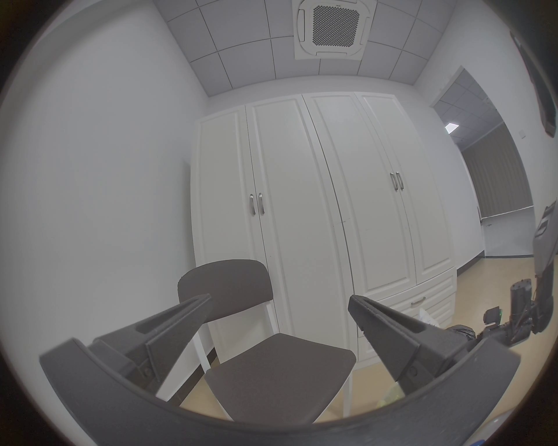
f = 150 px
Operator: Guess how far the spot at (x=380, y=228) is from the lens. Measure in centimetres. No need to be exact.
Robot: 69 centimetres
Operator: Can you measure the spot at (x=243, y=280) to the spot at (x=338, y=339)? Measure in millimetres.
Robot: 595 millimetres
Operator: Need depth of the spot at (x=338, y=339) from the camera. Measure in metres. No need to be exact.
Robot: 0.63 metres
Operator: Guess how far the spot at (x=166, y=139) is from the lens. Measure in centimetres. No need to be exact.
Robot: 87 centimetres
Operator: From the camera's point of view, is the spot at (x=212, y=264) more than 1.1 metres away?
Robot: no
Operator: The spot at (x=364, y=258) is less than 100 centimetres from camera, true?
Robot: yes
